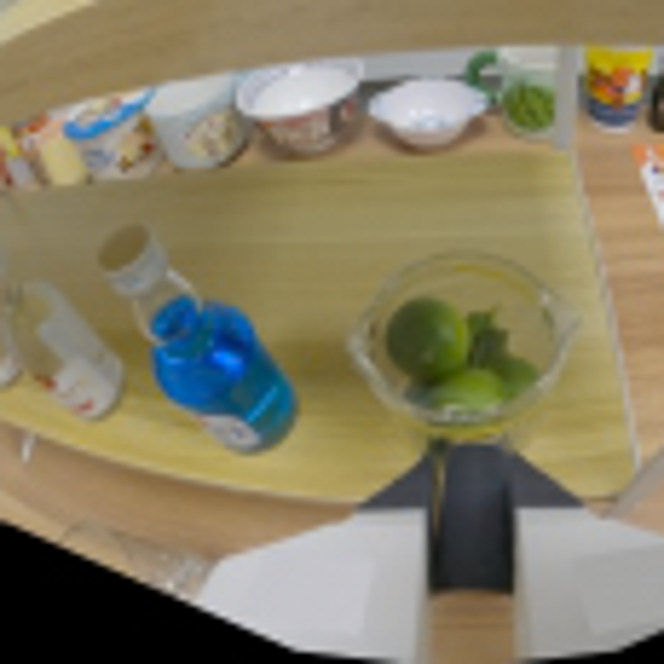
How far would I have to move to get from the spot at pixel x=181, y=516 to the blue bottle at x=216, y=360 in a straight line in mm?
approx 258 millimetres
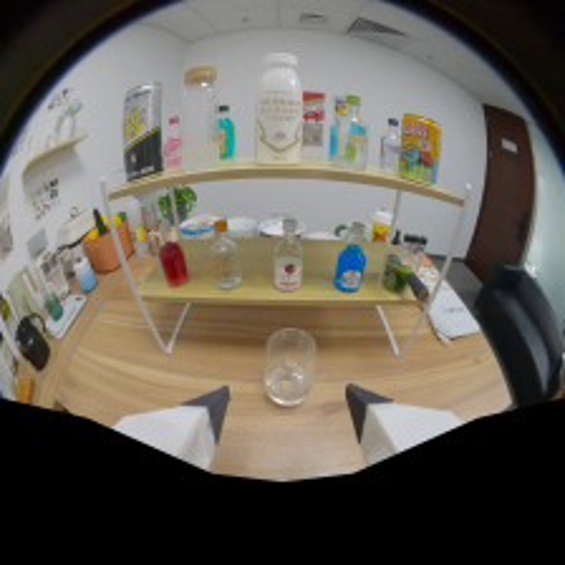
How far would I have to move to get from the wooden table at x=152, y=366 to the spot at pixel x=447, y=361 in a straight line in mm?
approx 631 millimetres
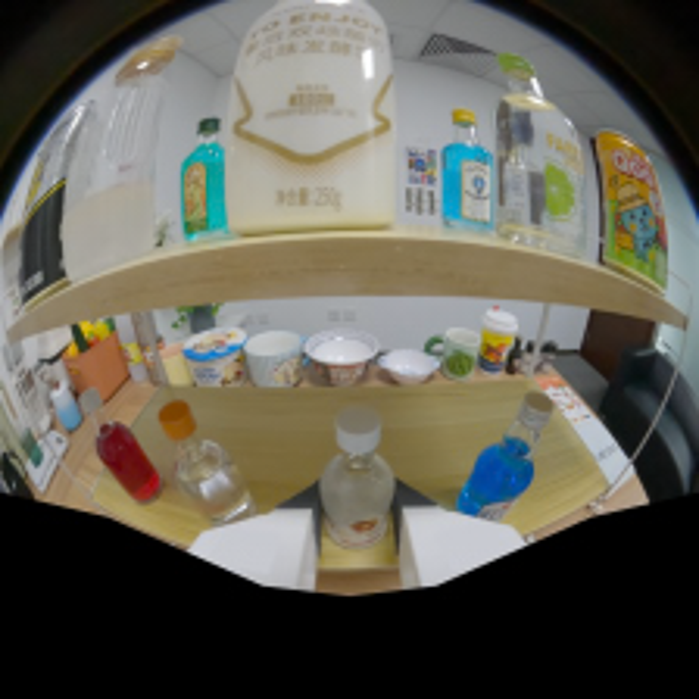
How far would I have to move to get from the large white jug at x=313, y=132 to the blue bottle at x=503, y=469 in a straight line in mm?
approx 163 millimetres
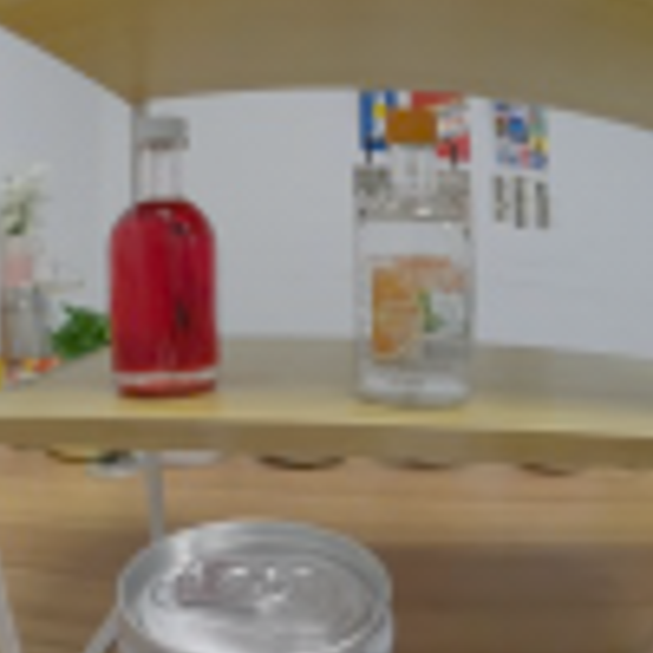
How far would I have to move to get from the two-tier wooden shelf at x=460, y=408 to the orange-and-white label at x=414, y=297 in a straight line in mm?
approx 39 millimetres
